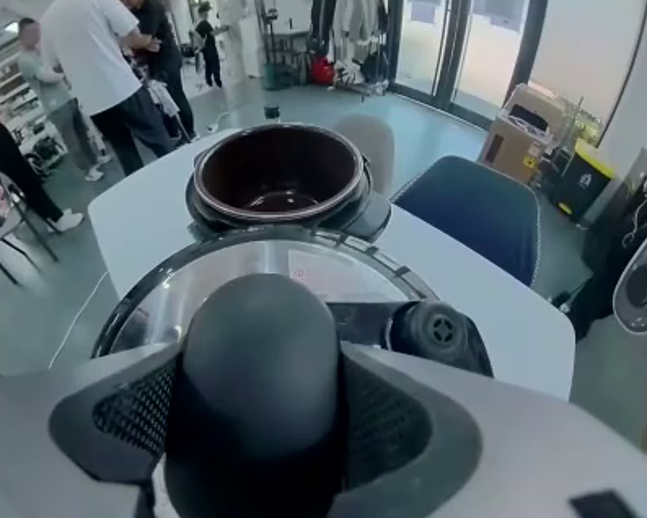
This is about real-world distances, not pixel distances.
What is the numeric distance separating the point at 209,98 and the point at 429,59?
11.736ft

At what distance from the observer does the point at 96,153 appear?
6.342 feet

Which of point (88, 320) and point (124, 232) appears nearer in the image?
point (124, 232)

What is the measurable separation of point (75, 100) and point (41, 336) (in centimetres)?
228.7

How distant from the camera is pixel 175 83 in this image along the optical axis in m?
1.745

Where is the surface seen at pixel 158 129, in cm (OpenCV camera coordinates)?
(-114.4, -92.4, 134.3)

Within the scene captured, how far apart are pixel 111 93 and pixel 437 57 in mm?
3793

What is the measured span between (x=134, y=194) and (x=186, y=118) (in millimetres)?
2098

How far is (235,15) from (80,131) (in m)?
4.209

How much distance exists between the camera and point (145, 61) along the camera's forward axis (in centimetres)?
147.5

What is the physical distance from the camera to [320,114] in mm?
2941

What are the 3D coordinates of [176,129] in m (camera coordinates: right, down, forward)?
(-1.456, -1.325, 1.996)

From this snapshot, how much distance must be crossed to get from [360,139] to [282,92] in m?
3.501

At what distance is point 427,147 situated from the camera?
2.581 meters

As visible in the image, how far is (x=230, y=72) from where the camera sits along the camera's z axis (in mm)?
4238

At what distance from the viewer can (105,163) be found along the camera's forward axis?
2081 millimetres

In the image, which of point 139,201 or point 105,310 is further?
point 105,310

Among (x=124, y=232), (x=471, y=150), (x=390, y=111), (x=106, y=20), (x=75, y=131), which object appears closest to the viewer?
(x=124, y=232)

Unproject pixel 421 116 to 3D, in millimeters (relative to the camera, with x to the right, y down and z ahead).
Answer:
(1415, -1874, 3052)

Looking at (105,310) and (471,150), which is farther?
(471,150)

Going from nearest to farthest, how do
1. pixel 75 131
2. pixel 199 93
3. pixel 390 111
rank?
1. pixel 75 131
2. pixel 390 111
3. pixel 199 93

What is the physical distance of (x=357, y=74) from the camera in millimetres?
3218

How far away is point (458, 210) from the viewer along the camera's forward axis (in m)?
0.674
